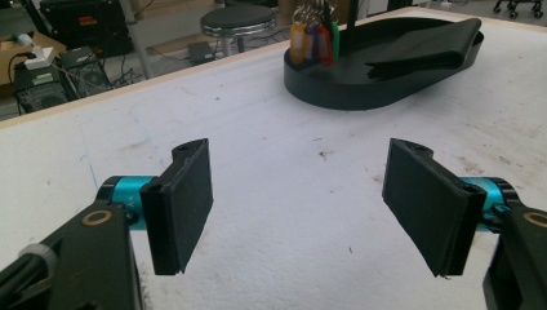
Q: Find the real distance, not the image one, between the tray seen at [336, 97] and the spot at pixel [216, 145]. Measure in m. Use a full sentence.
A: The Euclidean distance from the tray seen at [336, 97] to the spot at pixel [216, 145] measures 0.130 m.
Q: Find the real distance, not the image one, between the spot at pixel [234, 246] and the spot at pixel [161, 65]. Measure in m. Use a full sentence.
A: The Euclidean distance from the spot at pixel [234, 246] to the spot at pixel [161, 65] measures 2.203 m.
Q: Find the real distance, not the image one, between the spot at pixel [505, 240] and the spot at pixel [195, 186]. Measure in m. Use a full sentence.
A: The Euclidean distance from the spot at pixel [505, 240] to the spot at pixel [195, 186] measures 0.085 m.
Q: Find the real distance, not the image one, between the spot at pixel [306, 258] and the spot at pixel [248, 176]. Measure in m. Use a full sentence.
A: The Euclidean distance from the spot at pixel [306, 258] to the spot at pixel [248, 176] measures 0.083 m.
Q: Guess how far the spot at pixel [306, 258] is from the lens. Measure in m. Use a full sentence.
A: The spot at pixel [306, 258] sits 0.166 m from the camera.
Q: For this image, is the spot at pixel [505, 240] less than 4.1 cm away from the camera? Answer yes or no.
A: No.
